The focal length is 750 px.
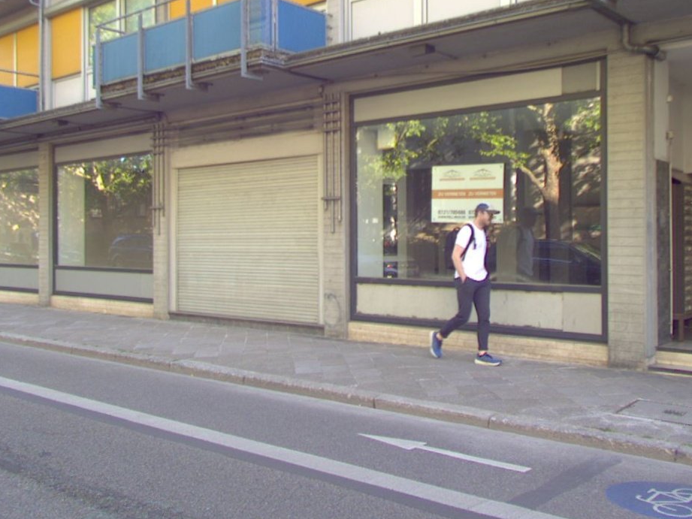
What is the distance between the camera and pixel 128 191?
21588mm

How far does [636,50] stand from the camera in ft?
26.1

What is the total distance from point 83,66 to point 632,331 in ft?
37.6

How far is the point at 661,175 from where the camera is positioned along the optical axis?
8.12 m

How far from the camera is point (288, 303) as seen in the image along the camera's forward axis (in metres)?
11.3

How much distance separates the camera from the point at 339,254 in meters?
10.4

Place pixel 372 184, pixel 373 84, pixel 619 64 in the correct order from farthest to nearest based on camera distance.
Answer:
pixel 372 184 → pixel 373 84 → pixel 619 64

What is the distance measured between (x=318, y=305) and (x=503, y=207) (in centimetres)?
318

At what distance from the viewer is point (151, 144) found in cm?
1320

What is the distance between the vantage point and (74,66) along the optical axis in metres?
14.8

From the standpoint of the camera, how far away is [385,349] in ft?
31.7

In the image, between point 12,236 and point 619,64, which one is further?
point 12,236

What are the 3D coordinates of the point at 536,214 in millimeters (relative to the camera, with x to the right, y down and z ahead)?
(3767, -875, 15098)

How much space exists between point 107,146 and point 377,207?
6.19 meters

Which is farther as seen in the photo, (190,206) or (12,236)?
(12,236)

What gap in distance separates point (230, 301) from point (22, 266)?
9630 millimetres

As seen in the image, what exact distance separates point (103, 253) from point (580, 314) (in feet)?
51.7

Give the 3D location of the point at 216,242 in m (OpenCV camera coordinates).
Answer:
(-2.14, -0.28, 12.27)

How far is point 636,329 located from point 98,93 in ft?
35.5

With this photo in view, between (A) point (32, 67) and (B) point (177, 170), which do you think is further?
(A) point (32, 67)

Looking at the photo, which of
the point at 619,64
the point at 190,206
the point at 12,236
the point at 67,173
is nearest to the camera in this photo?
the point at 619,64

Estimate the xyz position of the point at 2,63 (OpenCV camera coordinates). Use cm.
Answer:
(-786, -436, 1664)

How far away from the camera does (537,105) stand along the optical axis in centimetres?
890
